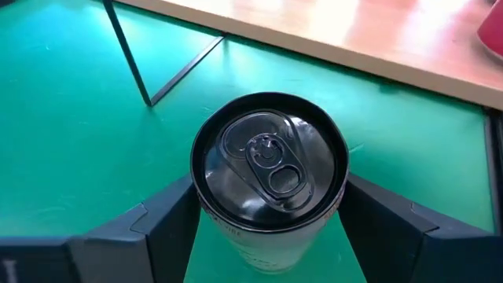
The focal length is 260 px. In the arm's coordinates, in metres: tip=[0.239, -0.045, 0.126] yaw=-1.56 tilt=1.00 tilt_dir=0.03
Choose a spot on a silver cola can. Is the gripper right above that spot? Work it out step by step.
Silver cola can: pixel (269, 156)
Spot straight below the gripper: (275, 184)
Error right in the picture ≈ -0.003 m
Error up in the picture ≈ -0.003 m
Picture right, in the arm's axes = (cos(yaw), sin(yaw)) = (cos(-1.56), sin(-1.56)) = (0.011, -1.000)
Picture up, in the arm's axes = (-sin(yaw), cos(yaw)) = (1.000, 0.011)
Move = error right · picture right + error up · picture up = -0.003 · (0.011, -1.000) + (-0.003) · (1.000, 0.011) = (-0.003, 0.003) m
New position = tip + move = (0.239, -0.045) + (-0.003, 0.003) = (0.236, -0.042) m
Length of the move = √((-0.003)² + 0.003²) = 0.004 m
Lined up (within 0.02 m)? 0.004 < 0.02, so yes
